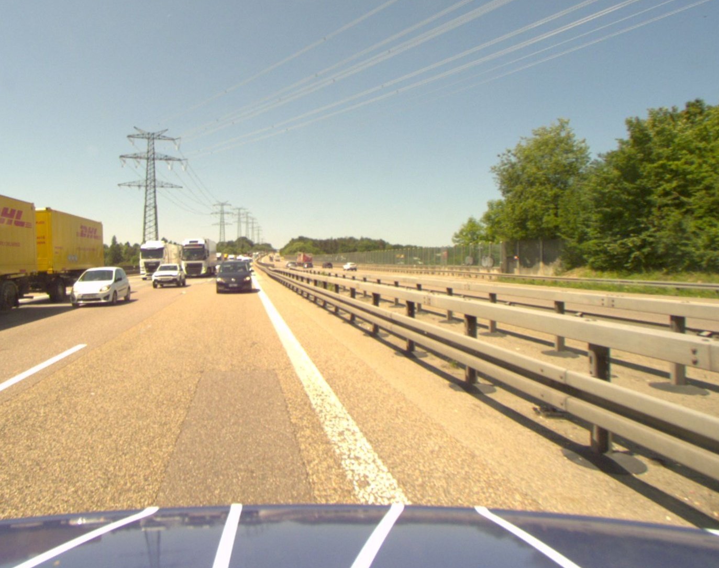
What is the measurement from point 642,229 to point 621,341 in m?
33.7

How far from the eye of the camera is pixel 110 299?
15.9 metres

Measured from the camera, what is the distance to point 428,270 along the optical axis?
211 ft

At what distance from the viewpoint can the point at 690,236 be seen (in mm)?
35879

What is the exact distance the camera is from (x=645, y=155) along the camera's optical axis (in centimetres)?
3788

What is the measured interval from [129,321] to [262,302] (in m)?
6.42

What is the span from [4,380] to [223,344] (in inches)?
159

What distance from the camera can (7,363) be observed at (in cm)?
702

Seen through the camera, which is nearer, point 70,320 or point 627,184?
point 70,320

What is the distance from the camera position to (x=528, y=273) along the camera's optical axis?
49.5 m

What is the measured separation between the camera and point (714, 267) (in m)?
34.6

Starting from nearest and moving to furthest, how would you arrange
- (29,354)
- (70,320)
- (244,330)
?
(29,354), (244,330), (70,320)

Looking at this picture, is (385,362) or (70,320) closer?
(385,362)

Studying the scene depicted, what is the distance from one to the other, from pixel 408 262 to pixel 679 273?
40.6 metres

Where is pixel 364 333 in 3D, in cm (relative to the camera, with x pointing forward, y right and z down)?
(1090, -7, 109)

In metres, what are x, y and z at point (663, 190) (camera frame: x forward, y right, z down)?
(37.25, 18.65, -6.19)

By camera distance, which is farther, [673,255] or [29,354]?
[673,255]

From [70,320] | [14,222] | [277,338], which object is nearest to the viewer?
[277,338]

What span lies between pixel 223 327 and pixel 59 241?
1136 cm

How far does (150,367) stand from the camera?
713 centimetres

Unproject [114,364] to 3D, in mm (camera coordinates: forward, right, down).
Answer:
(7226, -4107, 1367)

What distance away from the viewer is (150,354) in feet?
26.7

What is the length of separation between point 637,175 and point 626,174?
56 centimetres
